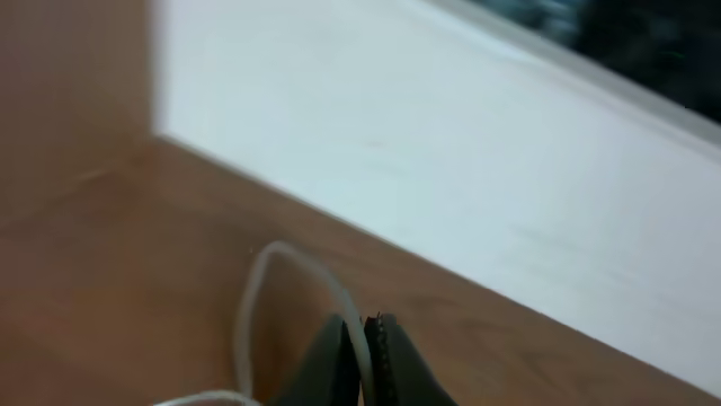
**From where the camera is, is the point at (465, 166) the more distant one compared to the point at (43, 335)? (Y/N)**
Y

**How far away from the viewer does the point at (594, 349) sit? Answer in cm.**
Approx. 64.7 cm

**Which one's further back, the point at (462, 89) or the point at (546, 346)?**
The point at (546, 346)

